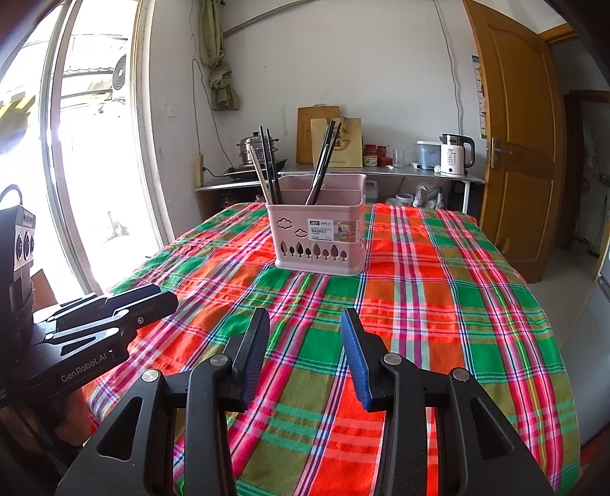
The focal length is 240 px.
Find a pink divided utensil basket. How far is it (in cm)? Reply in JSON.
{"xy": [320, 238], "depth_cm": 34.8}
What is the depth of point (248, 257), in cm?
42.7
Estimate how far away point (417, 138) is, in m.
1.36
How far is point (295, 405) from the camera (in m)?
0.18
